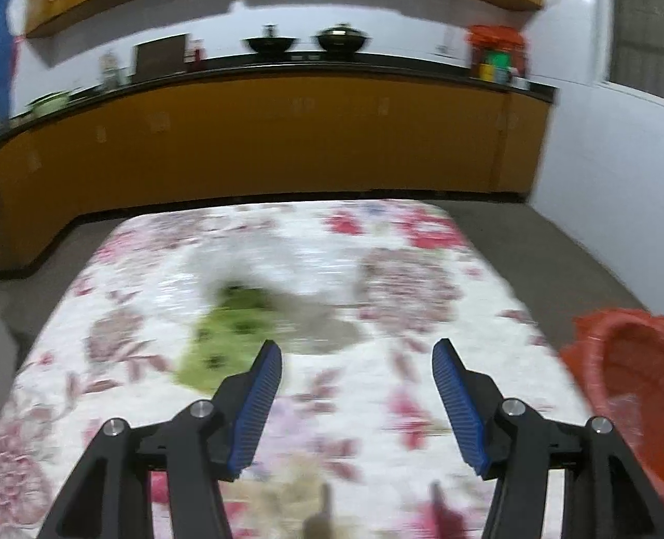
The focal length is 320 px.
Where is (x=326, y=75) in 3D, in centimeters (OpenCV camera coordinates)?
(-4.4, -95.3, 136.4)

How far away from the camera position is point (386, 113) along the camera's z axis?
1.502 m

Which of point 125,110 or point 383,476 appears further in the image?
point 125,110

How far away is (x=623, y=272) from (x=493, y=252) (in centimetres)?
78.2

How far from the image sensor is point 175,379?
23.1cm

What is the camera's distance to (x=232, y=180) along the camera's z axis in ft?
5.291

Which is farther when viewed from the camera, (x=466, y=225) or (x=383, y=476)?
(x=466, y=225)

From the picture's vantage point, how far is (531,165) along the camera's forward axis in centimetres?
172.5

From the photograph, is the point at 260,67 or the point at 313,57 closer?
the point at 260,67

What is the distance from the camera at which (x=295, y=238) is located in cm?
41.9

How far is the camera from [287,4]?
1.501 m

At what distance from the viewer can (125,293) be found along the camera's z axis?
318 millimetres

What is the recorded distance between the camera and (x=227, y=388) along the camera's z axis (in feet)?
0.266

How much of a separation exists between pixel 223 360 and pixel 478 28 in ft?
8.036

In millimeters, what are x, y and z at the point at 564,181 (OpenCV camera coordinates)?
(1417, -548, 1521)

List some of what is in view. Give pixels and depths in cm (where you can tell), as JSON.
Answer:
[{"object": "floral-cloth table", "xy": [401, 453], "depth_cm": 18.5}, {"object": "red-lined bin", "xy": [656, 397]}, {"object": "green wrapper", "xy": [228, 340], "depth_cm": 25.5}]

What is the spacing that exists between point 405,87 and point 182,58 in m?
1.441

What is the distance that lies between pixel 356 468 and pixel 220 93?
1645mm
